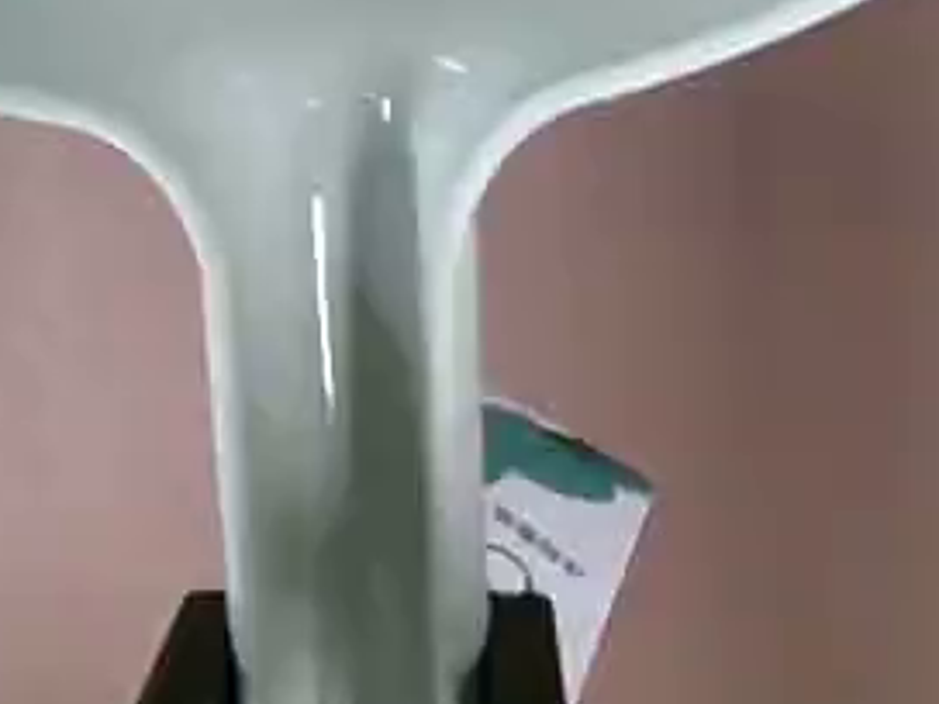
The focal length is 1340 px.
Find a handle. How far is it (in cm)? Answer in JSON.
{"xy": [326, 219], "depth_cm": 14.9}
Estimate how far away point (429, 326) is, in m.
0.146
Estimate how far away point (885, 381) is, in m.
0.438
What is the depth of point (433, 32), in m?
0.165
